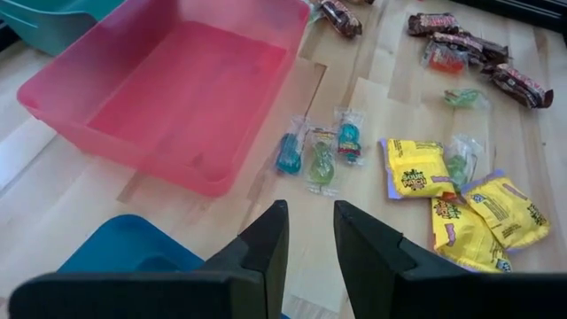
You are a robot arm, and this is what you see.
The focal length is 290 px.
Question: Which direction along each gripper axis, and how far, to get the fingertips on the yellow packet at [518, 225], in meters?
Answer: Right 0.215 m, down 0.096 m, forward 0.142 m

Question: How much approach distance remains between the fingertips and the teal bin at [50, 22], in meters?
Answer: 0.204 m

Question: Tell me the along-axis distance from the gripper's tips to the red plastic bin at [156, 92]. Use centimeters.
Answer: 24.0 cm

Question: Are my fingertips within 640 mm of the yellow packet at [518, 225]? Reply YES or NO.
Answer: YES

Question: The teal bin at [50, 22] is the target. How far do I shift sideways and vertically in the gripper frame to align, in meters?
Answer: Left 0.237 m, up 0.088 m

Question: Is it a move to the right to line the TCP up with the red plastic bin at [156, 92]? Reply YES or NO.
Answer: NO

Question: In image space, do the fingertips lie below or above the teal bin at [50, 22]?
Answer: Below

